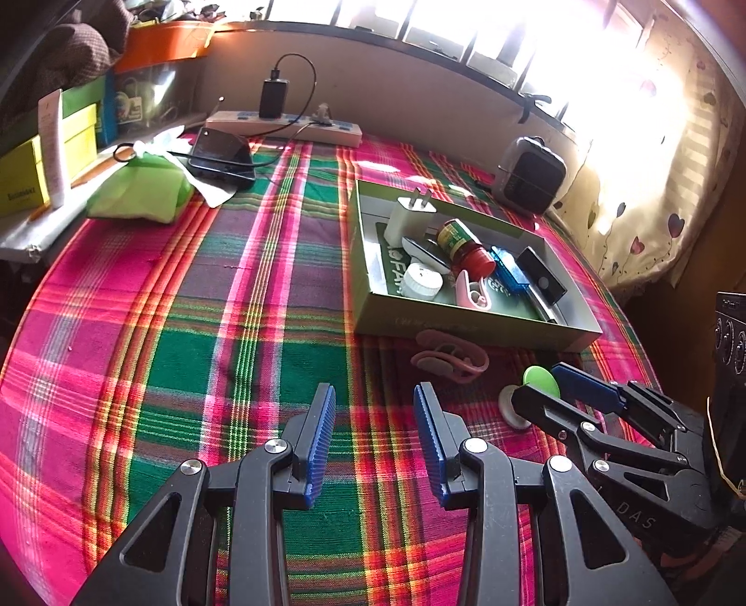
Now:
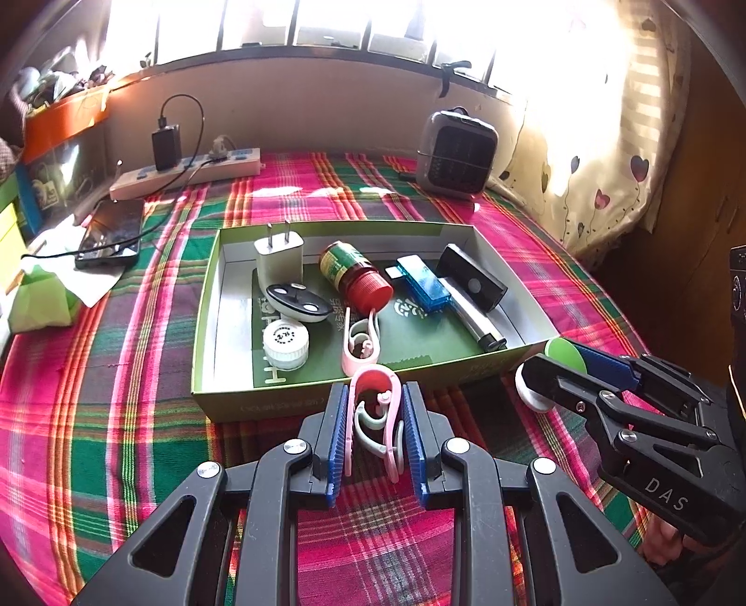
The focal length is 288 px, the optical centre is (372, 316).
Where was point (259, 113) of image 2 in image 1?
[358, 94]
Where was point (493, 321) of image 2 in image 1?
[553, 313]
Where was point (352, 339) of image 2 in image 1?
[470, 293]
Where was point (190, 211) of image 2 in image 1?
[299, 160]
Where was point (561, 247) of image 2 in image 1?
[598, 278]
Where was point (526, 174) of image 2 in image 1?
[576, 208]
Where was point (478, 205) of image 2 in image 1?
[538, 225]
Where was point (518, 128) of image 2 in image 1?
[579, 166]
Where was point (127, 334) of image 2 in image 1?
[248, 243]
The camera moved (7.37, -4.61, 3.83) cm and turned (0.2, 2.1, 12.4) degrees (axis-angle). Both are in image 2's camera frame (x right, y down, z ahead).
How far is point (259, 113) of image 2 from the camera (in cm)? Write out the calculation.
Match in image 1: (358, 94)
Lens distortion: too large to triangulate
Estimated depth ≈ 40.9 cm
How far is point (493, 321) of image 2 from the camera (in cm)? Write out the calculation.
Match in image 1: (553, 313)
Lens distortion: too large to triangulate
Estimated depth ≈ 23.1 cm
